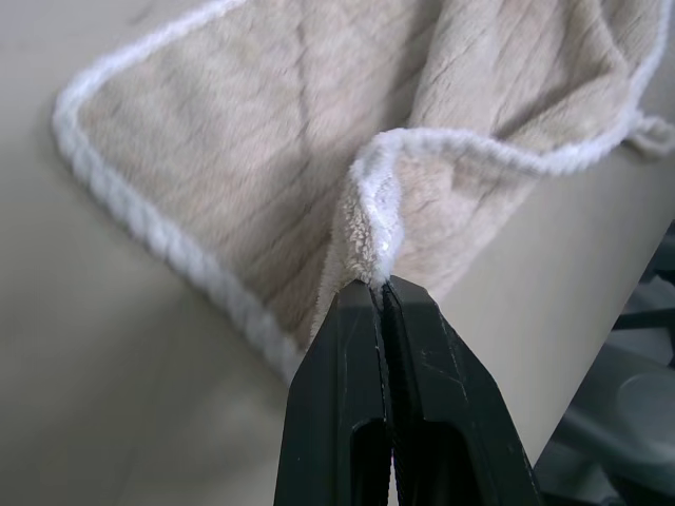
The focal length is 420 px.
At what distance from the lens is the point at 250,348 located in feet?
0.419

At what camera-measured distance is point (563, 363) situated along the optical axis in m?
0.152

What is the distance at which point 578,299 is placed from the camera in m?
0.162

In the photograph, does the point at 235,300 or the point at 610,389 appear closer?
the point at 235,300

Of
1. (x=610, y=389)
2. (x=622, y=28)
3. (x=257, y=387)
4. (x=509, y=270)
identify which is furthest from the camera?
(x=610, y=389)

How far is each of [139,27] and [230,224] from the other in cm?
9.0

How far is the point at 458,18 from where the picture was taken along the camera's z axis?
0.167m

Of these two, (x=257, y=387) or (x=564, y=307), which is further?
(x=564, y=307)

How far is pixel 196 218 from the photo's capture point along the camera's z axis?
137 millimetres

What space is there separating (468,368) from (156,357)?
9.6cm

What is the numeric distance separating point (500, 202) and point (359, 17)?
10.0 cm

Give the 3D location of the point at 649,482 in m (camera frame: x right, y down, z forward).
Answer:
(0.224, 0.162, 0.294)

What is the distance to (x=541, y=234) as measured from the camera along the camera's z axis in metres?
0.165

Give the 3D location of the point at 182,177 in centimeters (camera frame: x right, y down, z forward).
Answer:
(-5.3, -2.7, 14.1)

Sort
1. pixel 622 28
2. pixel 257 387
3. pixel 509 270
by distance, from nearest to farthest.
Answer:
pixel 257 387 → pixel 509 270 → pixel 622 28

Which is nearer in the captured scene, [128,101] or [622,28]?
[128,101]

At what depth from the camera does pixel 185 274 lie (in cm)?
13.1

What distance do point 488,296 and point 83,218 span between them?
141 mm

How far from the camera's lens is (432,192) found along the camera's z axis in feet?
0.441

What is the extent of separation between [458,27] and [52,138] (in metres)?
0.157

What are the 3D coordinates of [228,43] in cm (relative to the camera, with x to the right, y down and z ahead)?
(-4.3, -8.4, 16.2)

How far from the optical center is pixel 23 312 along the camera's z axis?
12.2 centimetres

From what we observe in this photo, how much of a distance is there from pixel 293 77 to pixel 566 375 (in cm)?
15.3
